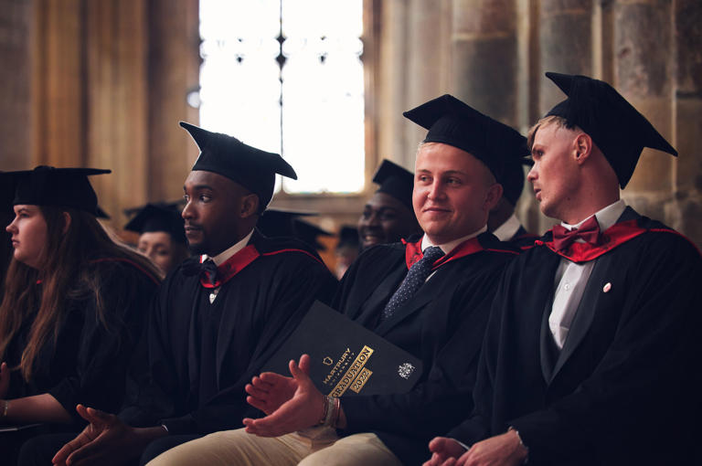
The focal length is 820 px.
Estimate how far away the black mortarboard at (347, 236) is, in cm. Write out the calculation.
Opposite edges: (338, 236), (359, 236)
True size ≈ 23.1 cm
Size in the image = 359 - 338 = 21 px
Distance from the camera = focal length × true size / size in the image = 820 × 23.1 / 21 = 902.0 cm
